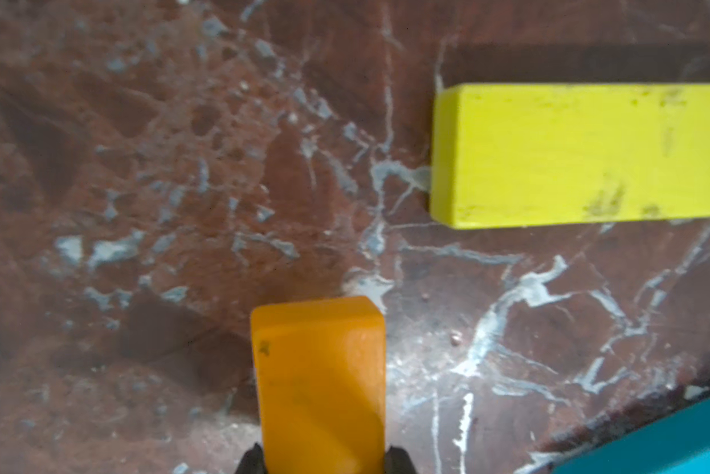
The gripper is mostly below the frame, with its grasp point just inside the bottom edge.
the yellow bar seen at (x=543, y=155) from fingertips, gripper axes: Right 4.8 cm, up 6.8 cm and forward 2.2 cm.
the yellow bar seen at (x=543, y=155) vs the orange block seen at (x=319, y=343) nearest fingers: The orange block.
